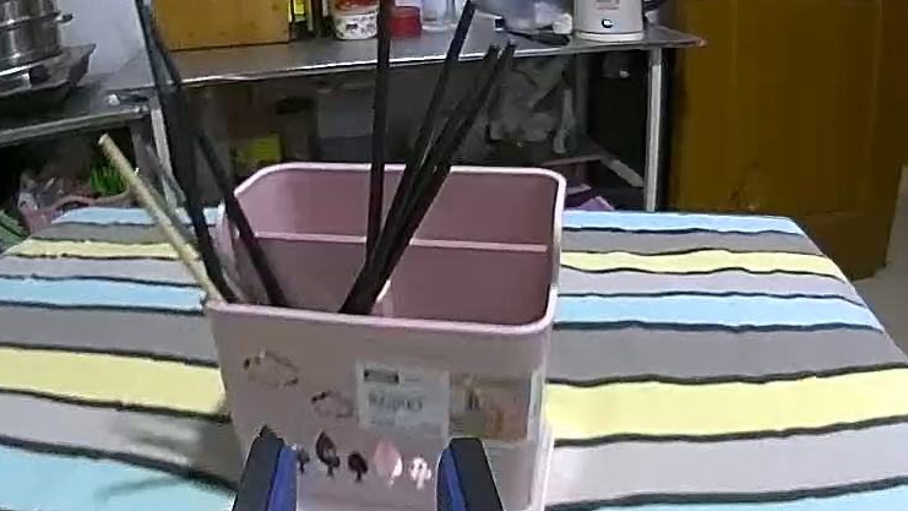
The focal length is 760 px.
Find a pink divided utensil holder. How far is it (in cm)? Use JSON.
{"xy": [450, 355], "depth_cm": 28.6}
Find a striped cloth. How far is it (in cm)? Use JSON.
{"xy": [756, 466], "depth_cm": 32.9}
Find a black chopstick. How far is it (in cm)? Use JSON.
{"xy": [245, 239], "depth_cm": 33.7}
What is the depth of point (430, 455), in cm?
31.3
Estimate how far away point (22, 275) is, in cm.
60.9
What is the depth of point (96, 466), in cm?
38.1
